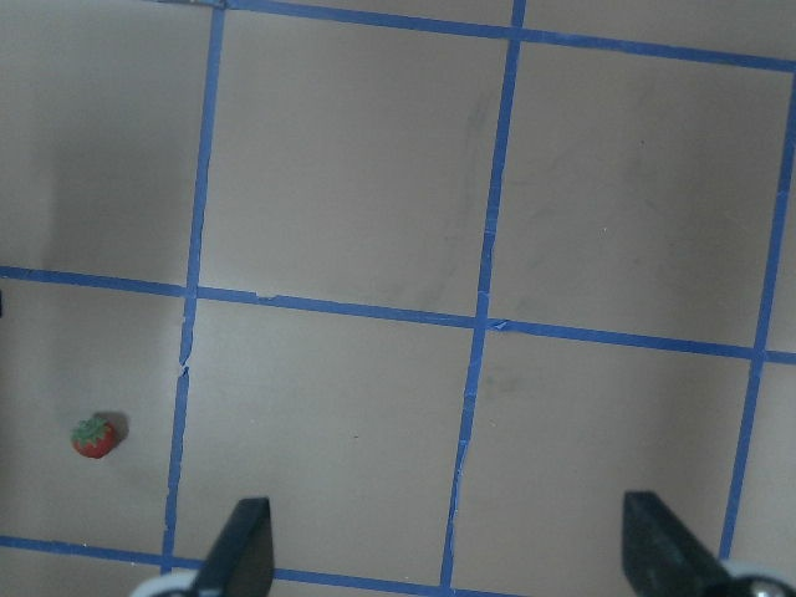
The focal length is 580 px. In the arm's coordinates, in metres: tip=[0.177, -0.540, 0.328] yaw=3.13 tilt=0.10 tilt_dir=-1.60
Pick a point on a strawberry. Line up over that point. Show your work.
Strawberry: at (92, 435)
Spot straight below the gripper: (418, 365)
Error right in the picture ≈ -0.265 m
Error up in the picture ≈ -0.050 m
Picture right, in the arm's axes = (cos(yaw), sin(yaw)) = (cos(3.13), sin(3.13)) = (-1.000, 0.012)
Picture up, in the arm's axes = (-sin(yaw), cos(yaw)) = (-0.012, -1.000)
Move = error right × picture right + error up × picture up = -0.265 × (-1.000, 0.012) + (-0.050) × (-0.012, -1.000) = (0.266, 0.047) m
Target = tip + move = (0.177, -0.540) + (0.266, 0.047) = (0.443, -0.493) m
Distance to move = √(0.266² + 0.047²) = 0.270 m
Lined up to begin with (within 0.02 m)? 0.270 ≥ 0.02, so no
